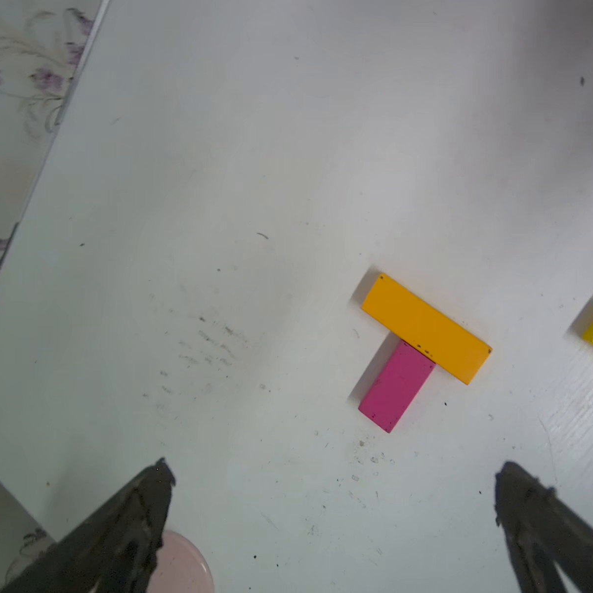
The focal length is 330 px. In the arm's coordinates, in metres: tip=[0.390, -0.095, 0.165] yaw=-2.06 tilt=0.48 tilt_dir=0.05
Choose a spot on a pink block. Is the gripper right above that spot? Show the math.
Pink block: at (408, 367)
Where the gripper would land: (389, 348)
Offset right in the image ≈ 0.015 m
Offset up in the image ≈ -0.010 m
Image right, in the arm's axes = (cos(yaw), sin(yaw)) = (cos(-2.06), sin(-2.06)) = (-0.470, -0.883)
Image up, in the arm's axes = (-sin(yaw), cos(yaw)) = (0.883, -0.470)
Move = offset right × image right + offset up × image up = 0.015 × (-0.470, -0.883) + (-0.010) × (0.883, -0.470) = (-0.016, -0.009) m
New position = tip + move = (0.390, -0.095) + (-0.016, -0.009) = (0.374, -0.104) m
Length of the move = √((-0.016)² + (-0.009)²) = 0.018 m
Lined up (within 0.02 m)? 0.018 < 0.02, so yes
